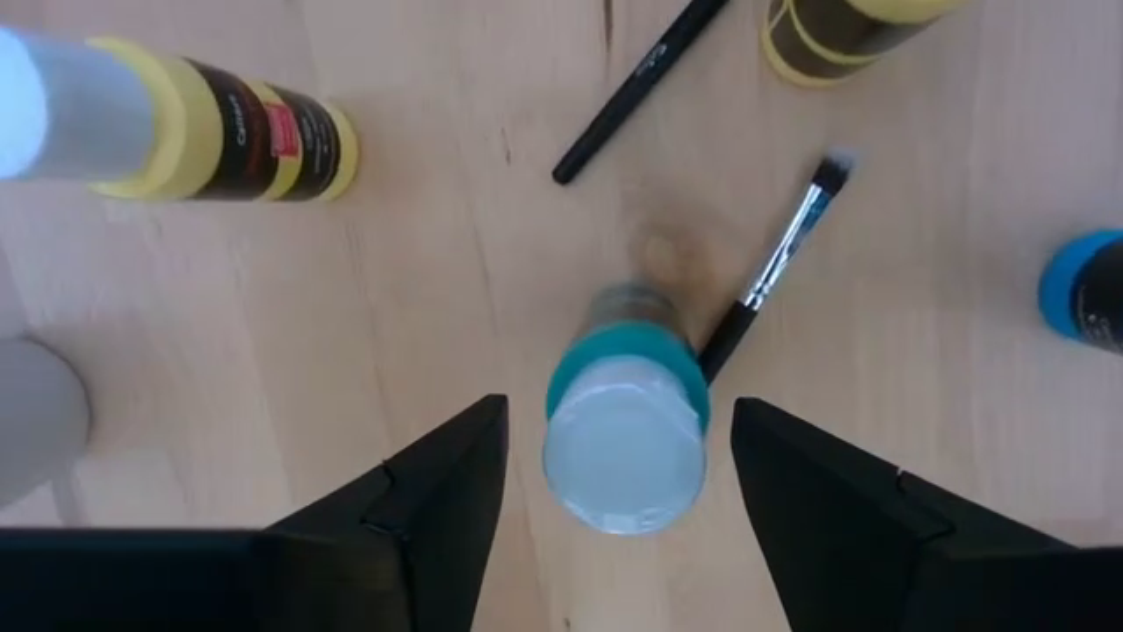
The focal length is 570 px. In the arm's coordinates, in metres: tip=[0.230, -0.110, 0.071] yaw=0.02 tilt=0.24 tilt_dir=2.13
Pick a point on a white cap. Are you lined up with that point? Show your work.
White cap: at (625, 430)
Spot straight below the gripper: (619, 420)
Gap right in the image ≈ 0.001 m
Gap up in the image ≈ 0.005 m
Image right, in the arm's axes = (cos(yaw), sin(yaw)) = (cos(0.02), sin(0.02)) = (1.000, 0.020)
Image up, in the arm's axes = (-sin(yaw), cos(yaw)) = (-0.020, 1.000)
Move = gap right × image right + gap up × image up = 0.001 × (1.000, 0.020) + 0.005 × (-0.020, 1.000) = (0.001, 0.005) m
Goal = tip + move = (0.230, -0.110) + (0.001, 0.005) = (0.231, -0.105) m
Distance to move = √(0.001² + 0.005²) = 0.005 m
Lined up (within 0.02 m)? 0.005 < 0.02, so yes
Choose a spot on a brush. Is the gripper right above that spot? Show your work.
Brush: at (771, 264)
Spot straight below the gripper: (619, 420)
Gap right in the image ≈ 0.044 m
Gap up in the image ≈ 0.027 m
Image right, in the arm's axes = (cos(yaw), sin(yaw)) = (cos(0.02), sin(0.02)) = (1.000, 0.020)
Image up, in the arm's axes = (-sin(yaw), cos(yaw)) = (-0.020, 1.000)
Move = gap right × image right + gap up × image up = 0.044 × (1.000, 0.020) + 0.027 × (-0.020, 1.000) = (0.043, 0.028) m
Goal = tip + move = (0.230, -0.110) + (0.043, 0.028) = (0.273, -0.082) m
Distance to move = √(0.043² + 0.028²) = 0.051 m
Lined up (within 0.02 m)? 0.051 ≥ 0.02, so no
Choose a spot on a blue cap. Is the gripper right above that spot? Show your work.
Blue cap: at (1080, 288)
Spot straight below the gripper: (619, 420)
Gap right in the image ≈ 0.123 m
Gap up in the image ≈ 0.021 m
Image right, in the arm's axes = (cos(yaw), sin(yaw)) = (cos(0.02), sin(0.02)) = (1.000, 0.020)
Image up, in the arm's axes = (-sin(yaw), cos(yaw)) = (-0.020, 1.000)
Move = gap right × image right + gap up × image up = 0.123 × (1.000, 0.020) + 0.021 × (-0.020, 1.000) = (0.123, 0.023) m
Goal = tip + move = (0.230, -0.110) + (0.123, 0.023) = (0.353, -0.087) m
Distance to move = √(0.123² + 0.023²) = 0.125 m
Lined up (within 0.02 m)? 0.125 ≥ 0.02, so no
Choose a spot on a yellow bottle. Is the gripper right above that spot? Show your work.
Yellow bottle: at (209, 143)
Spot straight below the gripper: (619, 420)
Gap right in the image ≈ -0.092 m
Gap up in the image ≈ 0.057 m
Image right, in the arm's axes = (cos(yaw), sin(yaw)) = (cos(0.02), sin(0.02)) = (1.000, 0.020)
Image up, in the arm's axes = (-sin(yaw), cos(yaw)) = (-0.020, 1.000)
Move = gap right × image right + gap up × image up = -0.092 × (1.000, 0.020) + 0.057 × (-0.020, 1.000) = (-0.093, 0.055) m
Goal = tip + move = (0.230, -0.110) + (-0.093, 0.055) = (0.137, -0.055) m
Distance to move = √((-0.093)² + 0.055²) = 0.108 m
Lined up (within 0.02 m)? 0.108 ≥ 0.02, so no
